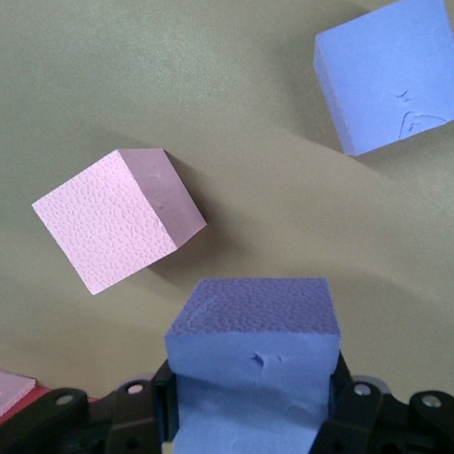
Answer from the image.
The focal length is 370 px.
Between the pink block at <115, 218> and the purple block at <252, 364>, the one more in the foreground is the purple block.
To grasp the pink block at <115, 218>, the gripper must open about 0.082 m.
